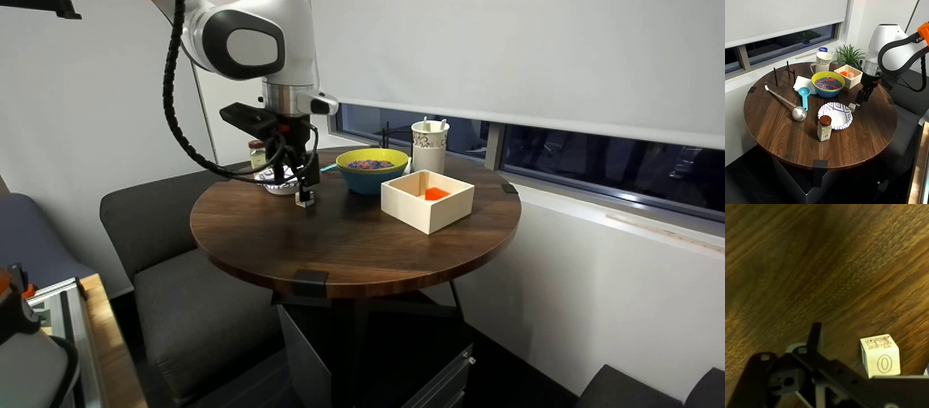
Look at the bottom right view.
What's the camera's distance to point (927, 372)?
Approximately 0.185 m.
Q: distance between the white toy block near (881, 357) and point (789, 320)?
About 0.091 m, straight-line.
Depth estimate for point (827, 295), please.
Somewhere near 0.192 m.
